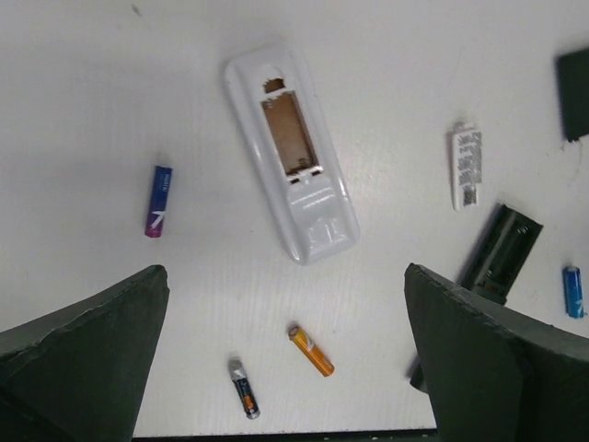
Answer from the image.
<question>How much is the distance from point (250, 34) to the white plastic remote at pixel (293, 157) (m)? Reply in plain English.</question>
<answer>Between point (250, 34) and the white plastic remote at pixel (293, 157), the distance is 0.078 metres.</answer>
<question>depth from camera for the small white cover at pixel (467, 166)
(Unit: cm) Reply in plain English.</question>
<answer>The small white cover at pixel (467, 166) has a depth from the camera of 27.7 centimetres.</answer>
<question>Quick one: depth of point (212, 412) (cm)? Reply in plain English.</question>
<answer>Point (212, 412) is at a depth of 27.9 centimetres.</answer>
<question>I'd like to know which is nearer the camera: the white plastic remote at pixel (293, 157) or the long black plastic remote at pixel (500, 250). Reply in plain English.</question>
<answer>The nearer to the camera, of the white plastic remote at pixel (293, 157) and the long black plastic remote at pixel (500, 250), is the white plastic remote.</answer>
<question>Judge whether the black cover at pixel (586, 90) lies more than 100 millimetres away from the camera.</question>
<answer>yes</answer>
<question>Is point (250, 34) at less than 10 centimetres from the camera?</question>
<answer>no</answer>
